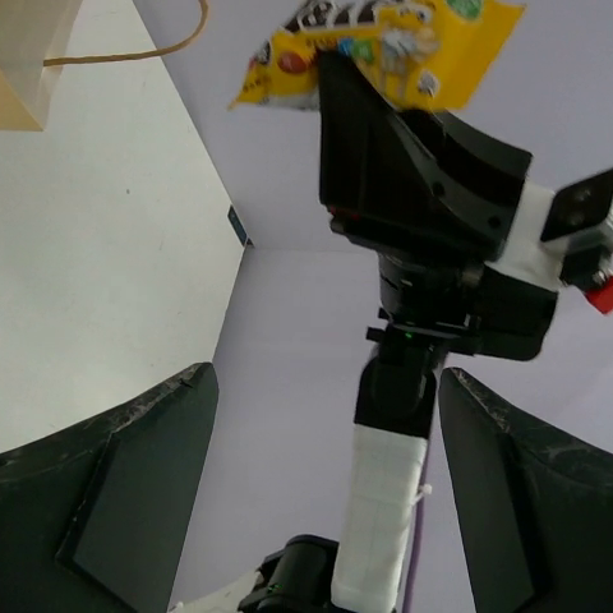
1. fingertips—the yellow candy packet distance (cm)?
About 14cm
